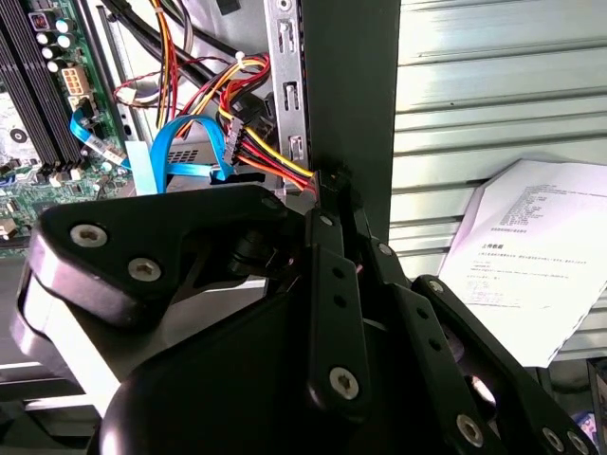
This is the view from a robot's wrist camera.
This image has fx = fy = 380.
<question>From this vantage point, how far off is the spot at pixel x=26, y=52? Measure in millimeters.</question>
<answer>267</answer>
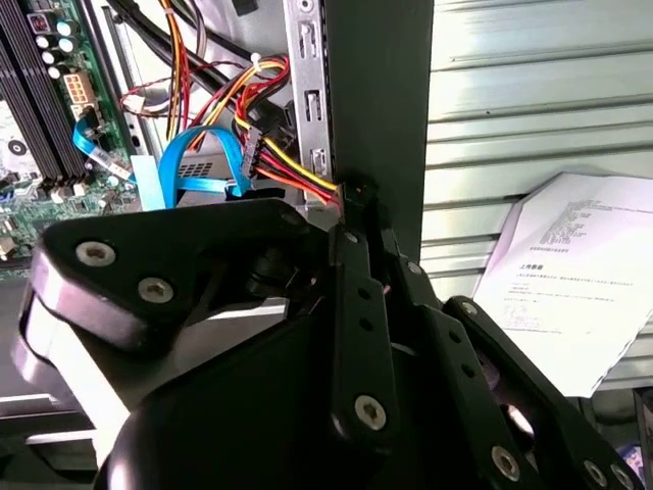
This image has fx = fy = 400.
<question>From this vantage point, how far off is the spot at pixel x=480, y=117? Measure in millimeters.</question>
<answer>326</answer>
